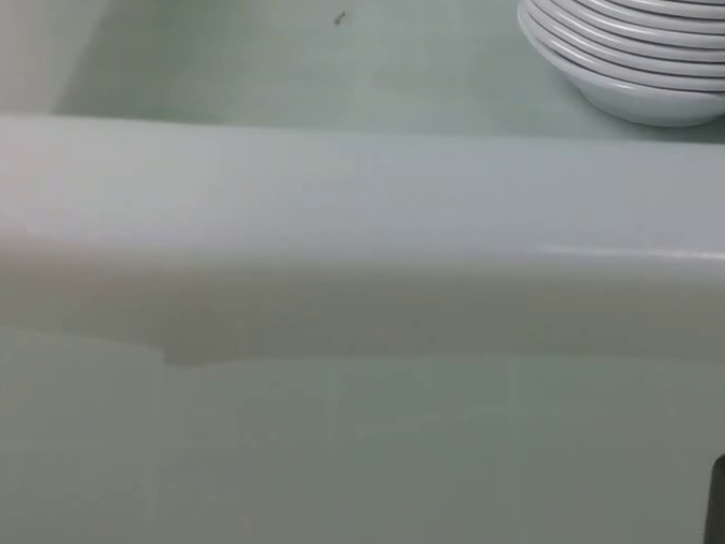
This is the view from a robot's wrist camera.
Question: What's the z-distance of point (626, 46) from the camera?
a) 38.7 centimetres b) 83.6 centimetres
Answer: a) 38.7 centimetres

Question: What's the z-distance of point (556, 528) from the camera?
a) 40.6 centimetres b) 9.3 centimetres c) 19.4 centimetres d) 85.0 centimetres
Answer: c) 19.4 centimetres

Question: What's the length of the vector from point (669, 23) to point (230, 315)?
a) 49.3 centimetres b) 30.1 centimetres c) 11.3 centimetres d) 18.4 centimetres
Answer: b) 30.1 centimetres

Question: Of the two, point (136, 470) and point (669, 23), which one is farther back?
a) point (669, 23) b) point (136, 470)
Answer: a) point (669, 23)

